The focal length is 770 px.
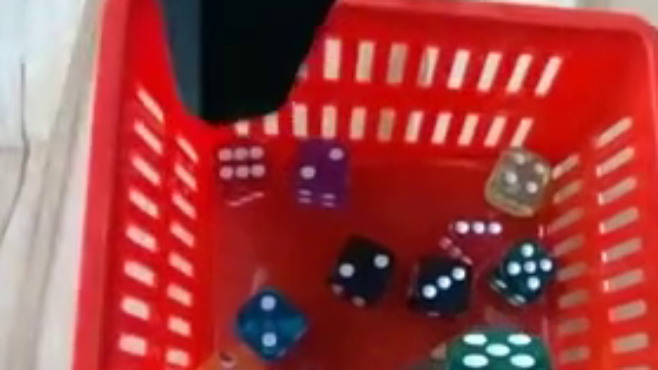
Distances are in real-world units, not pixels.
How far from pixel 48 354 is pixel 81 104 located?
0.064 m

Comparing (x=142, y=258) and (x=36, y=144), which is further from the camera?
(x=36, y=144)

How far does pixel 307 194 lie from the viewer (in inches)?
7.74

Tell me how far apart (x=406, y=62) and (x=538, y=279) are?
0.062 meters

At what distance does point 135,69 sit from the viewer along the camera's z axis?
0.528 feet

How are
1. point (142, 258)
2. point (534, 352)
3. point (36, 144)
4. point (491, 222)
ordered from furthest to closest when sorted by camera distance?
point (36, 144) → point (491, 222) → point (142, 258) → point (534, 352)

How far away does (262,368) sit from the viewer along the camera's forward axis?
181 mm

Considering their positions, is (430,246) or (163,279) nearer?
(163,279)

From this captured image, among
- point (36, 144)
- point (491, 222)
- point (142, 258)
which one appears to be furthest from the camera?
point (36, 144)

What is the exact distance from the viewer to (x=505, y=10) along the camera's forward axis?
16.1 centimetres

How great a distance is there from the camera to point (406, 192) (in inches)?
8.02

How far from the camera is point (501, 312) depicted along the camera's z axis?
191 mm

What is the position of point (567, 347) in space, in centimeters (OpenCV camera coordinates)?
(6.0, 4.1, 18.3)

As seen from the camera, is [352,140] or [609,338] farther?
[352,140]

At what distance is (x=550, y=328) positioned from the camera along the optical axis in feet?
0.628

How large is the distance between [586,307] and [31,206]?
138 millimetres

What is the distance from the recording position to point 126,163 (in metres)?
0.155

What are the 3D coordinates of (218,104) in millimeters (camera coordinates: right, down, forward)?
(-11, -8, 82)

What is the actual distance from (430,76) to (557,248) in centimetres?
5.6

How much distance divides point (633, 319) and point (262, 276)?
0.090m

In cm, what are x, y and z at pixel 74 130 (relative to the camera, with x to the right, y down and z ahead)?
(-6.2, -1.3, 21.3)

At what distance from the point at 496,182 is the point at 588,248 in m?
0.031

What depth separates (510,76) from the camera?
17.8 cm
